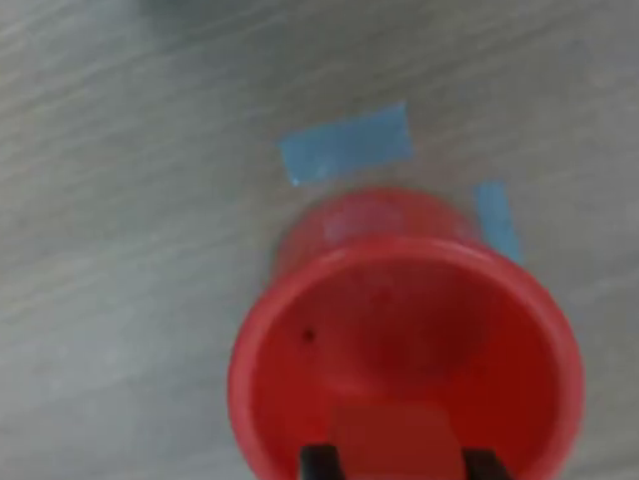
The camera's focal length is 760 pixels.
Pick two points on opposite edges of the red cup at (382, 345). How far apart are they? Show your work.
Real size ~ 8.9 cm
Endpoints: (232, 353), (572, 335)
Size in the image = sqrt((572 - 232)**2 + (353 - 335)**2) = 340 px
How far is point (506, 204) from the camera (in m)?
0.265
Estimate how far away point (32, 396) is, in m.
0.305
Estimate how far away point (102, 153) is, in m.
0.271
